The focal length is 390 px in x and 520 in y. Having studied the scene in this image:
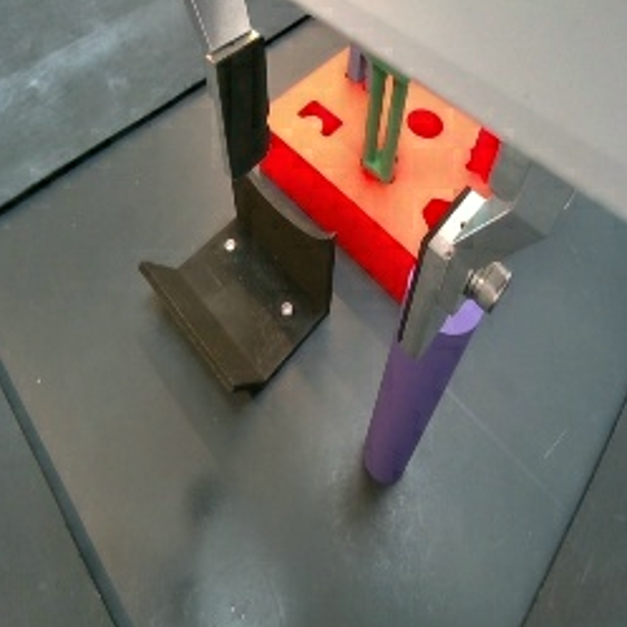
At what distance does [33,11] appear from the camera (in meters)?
0.39

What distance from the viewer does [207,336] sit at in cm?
29.8

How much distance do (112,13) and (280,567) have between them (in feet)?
1.51

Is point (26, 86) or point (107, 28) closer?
point (26, 86)

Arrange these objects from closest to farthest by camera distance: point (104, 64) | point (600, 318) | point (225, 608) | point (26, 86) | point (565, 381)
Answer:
point (225, 608)
point (565, 381)
point (600, 318)
point (26, 86)
point (104, 64)

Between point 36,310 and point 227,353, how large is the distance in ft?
0.60

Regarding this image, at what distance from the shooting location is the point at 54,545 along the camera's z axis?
24.1 centimetres

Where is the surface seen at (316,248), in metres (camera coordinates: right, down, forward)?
(0.002, -0.037, 0.299)

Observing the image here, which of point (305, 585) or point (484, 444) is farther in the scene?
point (484, 444)

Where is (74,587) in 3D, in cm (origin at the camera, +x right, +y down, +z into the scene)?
(-14.4, 12.4, 23.3)

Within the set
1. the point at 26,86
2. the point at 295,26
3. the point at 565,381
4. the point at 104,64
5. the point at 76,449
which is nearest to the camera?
the point at 76,449

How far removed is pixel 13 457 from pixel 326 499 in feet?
0.71

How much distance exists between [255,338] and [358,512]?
12.8 centimetres

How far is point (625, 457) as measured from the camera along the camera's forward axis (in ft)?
0.91

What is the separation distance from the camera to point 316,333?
1.095ft

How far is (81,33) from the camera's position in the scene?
412 millimetres

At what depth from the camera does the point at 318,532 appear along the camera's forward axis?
0.27 m

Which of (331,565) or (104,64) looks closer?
(331,565)

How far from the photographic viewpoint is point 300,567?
0.26 meters

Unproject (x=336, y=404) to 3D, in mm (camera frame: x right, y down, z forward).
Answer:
(18, 53, 308)

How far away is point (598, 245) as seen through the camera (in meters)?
0.39

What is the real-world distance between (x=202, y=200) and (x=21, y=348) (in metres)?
0.19

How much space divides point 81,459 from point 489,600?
0.29 meters
